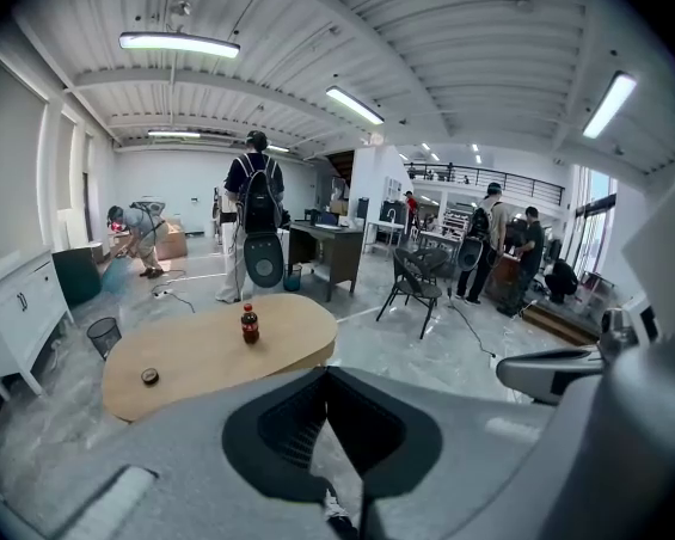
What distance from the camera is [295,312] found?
869 millimetres

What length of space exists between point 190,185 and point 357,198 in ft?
15.393

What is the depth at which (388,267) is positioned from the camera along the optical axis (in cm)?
353.2

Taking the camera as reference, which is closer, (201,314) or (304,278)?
(201,314)

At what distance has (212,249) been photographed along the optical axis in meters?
3.273

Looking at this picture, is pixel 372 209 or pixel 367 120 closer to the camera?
pixel 367 120

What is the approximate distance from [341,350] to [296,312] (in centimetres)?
59.1

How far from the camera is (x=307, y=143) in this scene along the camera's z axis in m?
4.761

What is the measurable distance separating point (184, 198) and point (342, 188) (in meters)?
4.751

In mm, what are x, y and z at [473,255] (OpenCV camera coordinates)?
(1771, -212, 2059)

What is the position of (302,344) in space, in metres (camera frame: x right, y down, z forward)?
(-0.135, 0.295, 0.667)

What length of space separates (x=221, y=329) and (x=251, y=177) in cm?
108.5

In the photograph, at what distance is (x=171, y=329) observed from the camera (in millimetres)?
570

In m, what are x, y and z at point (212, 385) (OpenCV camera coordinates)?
(-0.380, 0.349, 0.415)

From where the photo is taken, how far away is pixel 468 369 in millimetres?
1149

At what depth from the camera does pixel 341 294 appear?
2130mm

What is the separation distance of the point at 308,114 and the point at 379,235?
10.167 ft

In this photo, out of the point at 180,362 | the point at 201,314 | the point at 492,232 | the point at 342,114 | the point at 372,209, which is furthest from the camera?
the point at 372,209

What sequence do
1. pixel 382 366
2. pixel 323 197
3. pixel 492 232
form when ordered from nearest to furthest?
pixel 382 366
pixel 492 232
pixel 323 197

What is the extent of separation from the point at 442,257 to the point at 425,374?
1.374 meters

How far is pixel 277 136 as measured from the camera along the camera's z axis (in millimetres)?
4116

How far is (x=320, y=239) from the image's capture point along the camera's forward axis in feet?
6.695
